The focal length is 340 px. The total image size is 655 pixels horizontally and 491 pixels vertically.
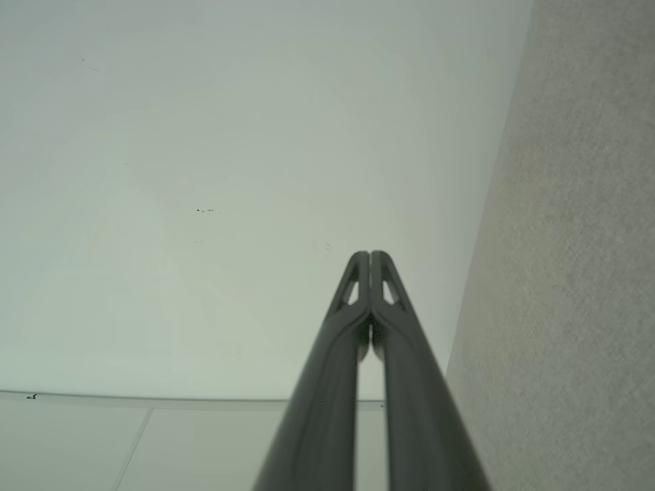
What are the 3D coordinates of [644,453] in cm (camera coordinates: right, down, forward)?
(15.5, 10.3, 14.1)

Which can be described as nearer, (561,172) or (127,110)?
(561,172)

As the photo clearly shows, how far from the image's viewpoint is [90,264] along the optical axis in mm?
693

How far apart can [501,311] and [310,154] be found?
0.37m

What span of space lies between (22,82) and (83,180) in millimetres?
164

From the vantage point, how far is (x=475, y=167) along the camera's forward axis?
525 mm

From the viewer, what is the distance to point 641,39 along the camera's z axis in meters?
0.14

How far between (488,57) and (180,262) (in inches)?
25.12

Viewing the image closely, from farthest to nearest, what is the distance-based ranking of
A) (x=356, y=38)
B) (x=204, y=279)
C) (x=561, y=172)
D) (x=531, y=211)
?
(x=204, y=279)
(x=356, y=38)
(x=531, y=211)
(x=561, y=172)

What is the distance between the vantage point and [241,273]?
0.67 metres

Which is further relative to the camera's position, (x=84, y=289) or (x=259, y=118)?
(x=84, y=289)

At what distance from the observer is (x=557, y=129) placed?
8.51 inches

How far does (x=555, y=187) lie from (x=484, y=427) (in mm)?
281

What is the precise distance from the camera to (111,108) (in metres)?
0.55

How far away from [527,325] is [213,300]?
0.61 metres

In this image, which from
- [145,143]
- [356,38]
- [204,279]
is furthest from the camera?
[204,279]

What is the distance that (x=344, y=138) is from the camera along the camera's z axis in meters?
0.53

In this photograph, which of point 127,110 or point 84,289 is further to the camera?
point 84,289

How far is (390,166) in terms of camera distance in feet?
1.77

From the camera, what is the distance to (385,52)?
0.47m

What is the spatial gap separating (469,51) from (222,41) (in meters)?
0.35

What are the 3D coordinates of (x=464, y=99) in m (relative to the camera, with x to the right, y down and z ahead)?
(0.207, -0.224, 0.482)

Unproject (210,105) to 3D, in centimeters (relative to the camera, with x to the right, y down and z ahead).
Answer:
(-17.8, -21.5, 52.8)
